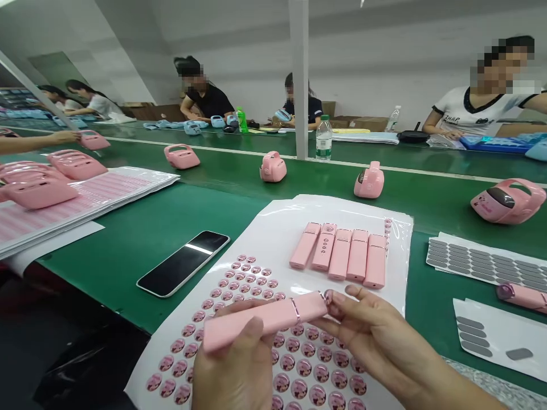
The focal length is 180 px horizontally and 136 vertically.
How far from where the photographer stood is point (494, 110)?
2.673ft

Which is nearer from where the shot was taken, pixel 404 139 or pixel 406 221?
pixel 406 221

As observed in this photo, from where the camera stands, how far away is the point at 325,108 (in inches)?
107.11

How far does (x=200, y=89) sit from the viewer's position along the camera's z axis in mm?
1610

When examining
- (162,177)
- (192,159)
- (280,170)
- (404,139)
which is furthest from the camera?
(404,139)

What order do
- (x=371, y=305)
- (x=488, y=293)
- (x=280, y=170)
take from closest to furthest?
1. (x=371, y=305)
2. (x=488, y=293)
3. (x=280, y=170)

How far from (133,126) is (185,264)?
244.8cm

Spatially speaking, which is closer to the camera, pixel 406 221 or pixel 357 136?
pixel 406 221

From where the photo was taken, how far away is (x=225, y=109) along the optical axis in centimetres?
170.9

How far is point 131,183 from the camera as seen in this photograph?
2.295ft

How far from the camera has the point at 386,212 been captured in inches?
15.63

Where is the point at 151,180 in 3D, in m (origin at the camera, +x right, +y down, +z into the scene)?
(-0.410, -0.109, 0.693)

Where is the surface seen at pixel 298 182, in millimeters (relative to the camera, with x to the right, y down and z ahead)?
(106, -119, 690)

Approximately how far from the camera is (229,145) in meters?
1.730

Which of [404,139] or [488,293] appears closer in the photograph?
[488,293]

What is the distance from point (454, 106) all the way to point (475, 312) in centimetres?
150.2

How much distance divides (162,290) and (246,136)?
1.443 metres

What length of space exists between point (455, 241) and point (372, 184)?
242 millimetres

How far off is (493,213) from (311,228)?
0.427 m

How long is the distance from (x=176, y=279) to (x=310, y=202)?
345 mm

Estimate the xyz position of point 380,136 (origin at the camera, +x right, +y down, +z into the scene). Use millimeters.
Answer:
(656, -555, 995)

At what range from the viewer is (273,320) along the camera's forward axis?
0.156m

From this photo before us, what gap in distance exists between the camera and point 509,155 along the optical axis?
66.1 centimetres
